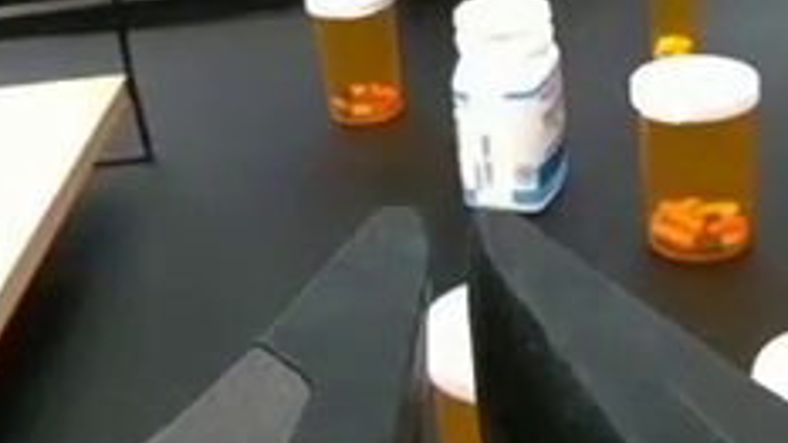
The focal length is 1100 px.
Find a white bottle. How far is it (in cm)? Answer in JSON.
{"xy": [512, 116], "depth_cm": 44.1}
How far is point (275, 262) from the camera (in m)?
0.454
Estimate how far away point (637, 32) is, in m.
0.624
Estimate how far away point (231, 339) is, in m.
0.407
